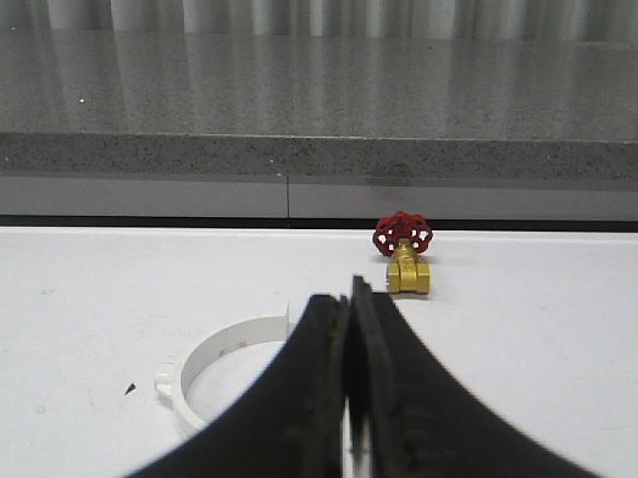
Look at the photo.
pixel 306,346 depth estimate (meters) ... 0.101
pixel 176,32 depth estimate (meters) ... 1.080
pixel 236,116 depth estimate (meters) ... 0.604
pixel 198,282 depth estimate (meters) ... 0.510
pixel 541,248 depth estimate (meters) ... 0.556
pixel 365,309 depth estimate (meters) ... 0.116
